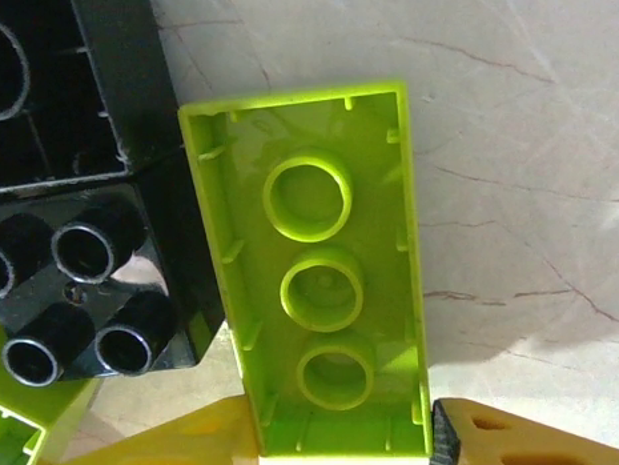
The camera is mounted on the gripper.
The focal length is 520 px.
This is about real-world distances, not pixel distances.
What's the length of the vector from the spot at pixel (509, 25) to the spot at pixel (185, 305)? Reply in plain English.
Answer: Straight-line distance, the spot at pixel (509, 25) to the spot at pixel (185, 305): 6.4cm.
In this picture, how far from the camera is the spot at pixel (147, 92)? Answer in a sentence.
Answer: In this image, the depth of the spot at pixel (147, 92) is roughly 7.5cm.
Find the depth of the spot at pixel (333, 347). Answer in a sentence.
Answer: From the lens, the spot at pixel (333, 347) is about 8.9cm away.
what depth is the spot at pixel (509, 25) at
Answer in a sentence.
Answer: The camera sees the spot at pixel (509, 25) at a depth of 7.5cm.
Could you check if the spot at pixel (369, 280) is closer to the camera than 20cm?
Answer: yes
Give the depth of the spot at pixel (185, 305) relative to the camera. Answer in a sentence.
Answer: The camera sees the spot at pixel (185, 305) at a depth of 8.2cm.
